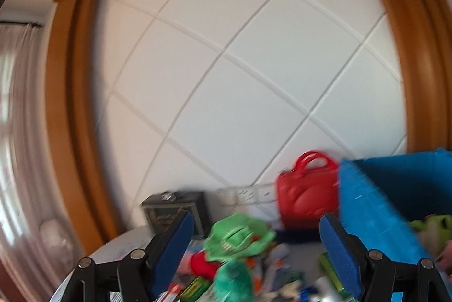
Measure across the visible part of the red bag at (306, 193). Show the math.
True size ≈ 28.2 cm
Edges: (306, 152), (306, 229)
Apparent size = 229 − 152 = 77 px
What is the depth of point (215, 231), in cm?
61.2
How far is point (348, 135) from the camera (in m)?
0.740
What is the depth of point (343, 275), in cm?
7.4
